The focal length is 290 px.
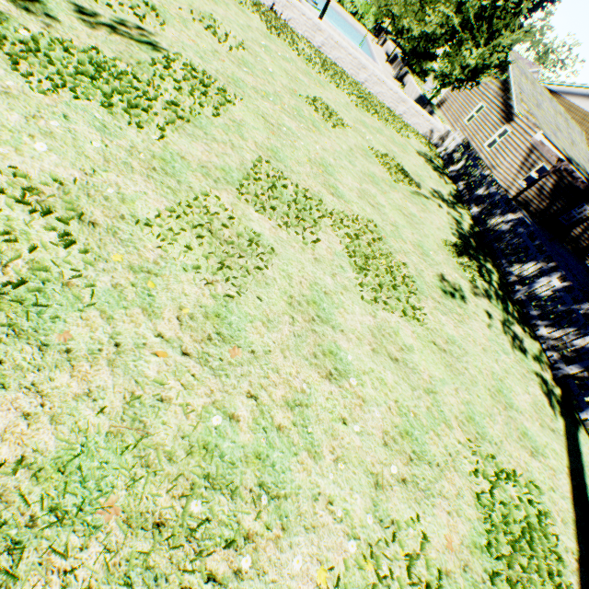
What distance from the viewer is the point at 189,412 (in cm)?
238

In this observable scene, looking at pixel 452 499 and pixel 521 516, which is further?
pixel 521 516

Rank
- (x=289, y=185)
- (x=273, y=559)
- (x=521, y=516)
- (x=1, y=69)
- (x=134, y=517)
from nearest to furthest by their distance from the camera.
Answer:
(x=134, y=517) → (x=273, y=559) → (x=1, y=69) → (x=521, y=516) → (x=289, y=185)

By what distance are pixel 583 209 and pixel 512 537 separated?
2965cm

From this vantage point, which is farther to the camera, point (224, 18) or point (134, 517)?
point (224, 18)

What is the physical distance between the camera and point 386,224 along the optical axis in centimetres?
670

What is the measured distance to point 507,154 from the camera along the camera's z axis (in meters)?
18.9

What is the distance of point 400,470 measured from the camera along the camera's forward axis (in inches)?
126

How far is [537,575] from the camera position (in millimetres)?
3416

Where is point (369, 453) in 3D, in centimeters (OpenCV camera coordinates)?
(79, 168, 311)

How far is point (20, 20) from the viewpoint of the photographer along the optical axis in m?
3.91

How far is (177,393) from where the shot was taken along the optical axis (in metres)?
2.44

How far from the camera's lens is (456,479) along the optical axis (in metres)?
3.56

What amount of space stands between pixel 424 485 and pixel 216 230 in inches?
149

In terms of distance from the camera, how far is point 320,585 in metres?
2.24

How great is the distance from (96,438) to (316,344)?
226 cm

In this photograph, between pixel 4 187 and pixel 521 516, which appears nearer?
pixel 4 187

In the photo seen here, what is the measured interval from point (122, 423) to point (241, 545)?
4.01 feet

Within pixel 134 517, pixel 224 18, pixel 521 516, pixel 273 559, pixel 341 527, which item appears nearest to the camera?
pixel 134 517

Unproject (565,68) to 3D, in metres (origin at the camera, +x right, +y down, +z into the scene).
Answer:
(59.42, -49.53, 64.56)

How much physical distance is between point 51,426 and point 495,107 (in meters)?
29.7

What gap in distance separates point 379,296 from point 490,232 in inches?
321

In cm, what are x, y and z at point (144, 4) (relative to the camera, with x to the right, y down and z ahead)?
(-318, -614, 623)
